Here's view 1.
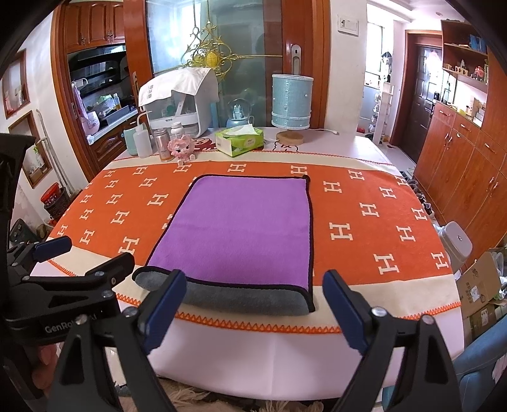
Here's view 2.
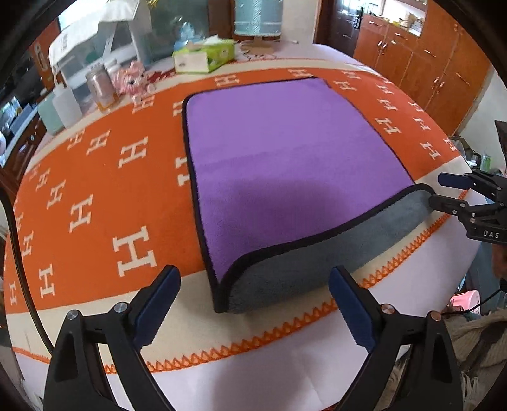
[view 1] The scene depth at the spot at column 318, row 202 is 42.4 centimeters.
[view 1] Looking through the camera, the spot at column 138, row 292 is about 28.0 centimeters away.
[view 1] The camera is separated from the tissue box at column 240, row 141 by 56.1 centimeters.
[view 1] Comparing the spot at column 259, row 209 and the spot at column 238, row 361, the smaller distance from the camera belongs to the spot at column 238, row 361.
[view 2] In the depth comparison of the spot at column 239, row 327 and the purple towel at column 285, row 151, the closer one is the spot at column 239, row 327.
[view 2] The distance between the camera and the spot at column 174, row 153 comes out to 22.6 centimeters.
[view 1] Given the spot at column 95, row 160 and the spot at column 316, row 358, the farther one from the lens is the spot at column 95, row 160.
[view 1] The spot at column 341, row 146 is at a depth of 64.5 centimeters.
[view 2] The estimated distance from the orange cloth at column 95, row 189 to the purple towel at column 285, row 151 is 25.9 centimeters.
